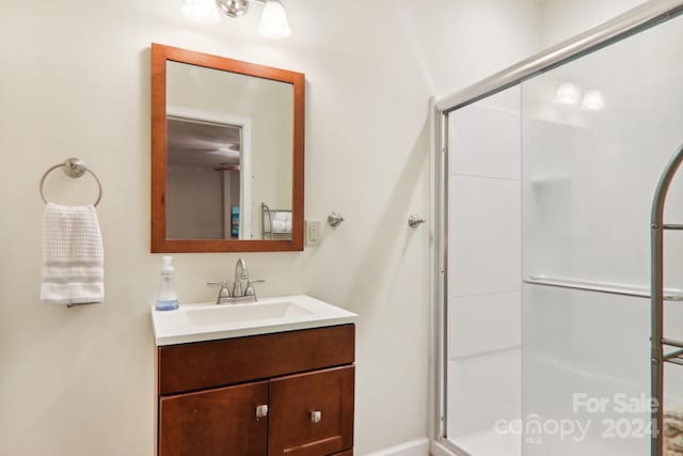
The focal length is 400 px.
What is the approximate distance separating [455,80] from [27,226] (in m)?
1.99

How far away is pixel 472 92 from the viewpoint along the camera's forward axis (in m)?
1.75

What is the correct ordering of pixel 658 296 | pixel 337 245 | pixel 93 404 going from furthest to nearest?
pixel 337 245
pixel 93 404
pixel 658 296

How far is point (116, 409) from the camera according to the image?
135cm

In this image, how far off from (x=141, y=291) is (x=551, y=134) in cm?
169

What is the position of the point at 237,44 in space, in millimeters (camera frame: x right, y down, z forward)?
(-409, -722, 1555)

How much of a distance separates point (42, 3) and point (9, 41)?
16 centimetres

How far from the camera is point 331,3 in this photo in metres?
1.75

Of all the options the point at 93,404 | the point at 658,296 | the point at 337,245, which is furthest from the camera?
the point at 337,245

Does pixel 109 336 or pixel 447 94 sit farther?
pixel 447 94

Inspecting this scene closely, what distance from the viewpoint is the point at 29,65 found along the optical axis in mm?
1253

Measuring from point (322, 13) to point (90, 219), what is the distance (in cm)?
126

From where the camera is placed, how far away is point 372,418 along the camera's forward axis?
6.05 ft

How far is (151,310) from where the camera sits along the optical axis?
4.60 ft

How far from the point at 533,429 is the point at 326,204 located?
129cm

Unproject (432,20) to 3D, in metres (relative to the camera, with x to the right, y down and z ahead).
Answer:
(0.47, -1.07, 2.04)

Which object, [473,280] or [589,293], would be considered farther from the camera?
[473,280]

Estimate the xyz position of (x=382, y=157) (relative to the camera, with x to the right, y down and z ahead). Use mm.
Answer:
(196, -336, 1885)

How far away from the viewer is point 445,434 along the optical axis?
1.93m

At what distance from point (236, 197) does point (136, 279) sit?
46 cm

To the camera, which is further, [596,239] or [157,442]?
[596,239]

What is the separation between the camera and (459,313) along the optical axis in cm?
199

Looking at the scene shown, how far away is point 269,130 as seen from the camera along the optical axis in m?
1.61
